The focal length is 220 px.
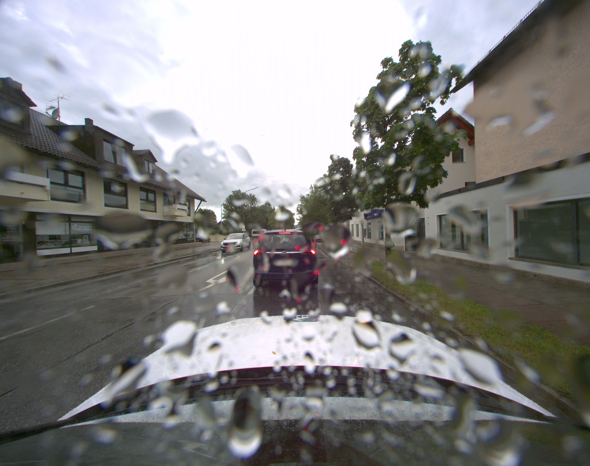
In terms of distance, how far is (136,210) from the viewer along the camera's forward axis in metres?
19.5

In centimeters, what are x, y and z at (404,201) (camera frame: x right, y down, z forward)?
(334, -94, 699)

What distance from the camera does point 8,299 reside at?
407 cm

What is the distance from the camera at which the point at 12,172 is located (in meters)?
11.4

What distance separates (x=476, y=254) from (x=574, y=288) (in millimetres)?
3189

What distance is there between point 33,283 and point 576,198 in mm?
16164

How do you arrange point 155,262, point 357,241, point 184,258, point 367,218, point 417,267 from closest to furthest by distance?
point 417,267 → point 155,262 → point 184,258 → point 367,218 → point 357,241

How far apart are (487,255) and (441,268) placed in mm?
1453

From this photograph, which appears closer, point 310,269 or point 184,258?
point 310,269

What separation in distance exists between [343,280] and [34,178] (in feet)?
65.7

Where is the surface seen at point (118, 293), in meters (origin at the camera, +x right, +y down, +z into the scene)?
(-4.99, 1.68, 6.09)

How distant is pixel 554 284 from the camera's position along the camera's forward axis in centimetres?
534

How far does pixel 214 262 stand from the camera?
39.0 feet

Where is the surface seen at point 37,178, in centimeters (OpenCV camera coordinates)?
(-1321, -266, 1115)

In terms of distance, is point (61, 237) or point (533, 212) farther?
point (61, 237)

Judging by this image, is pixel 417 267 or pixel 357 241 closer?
pixel 417 267

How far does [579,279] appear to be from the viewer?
4992 mm

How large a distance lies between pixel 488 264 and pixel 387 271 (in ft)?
11.4

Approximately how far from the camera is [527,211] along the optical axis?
363 inches

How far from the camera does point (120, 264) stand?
472 inches

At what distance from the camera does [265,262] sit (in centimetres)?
563

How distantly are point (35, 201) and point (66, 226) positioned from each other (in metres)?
2.98

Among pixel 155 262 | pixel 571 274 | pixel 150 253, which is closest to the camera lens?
pixel 571 274
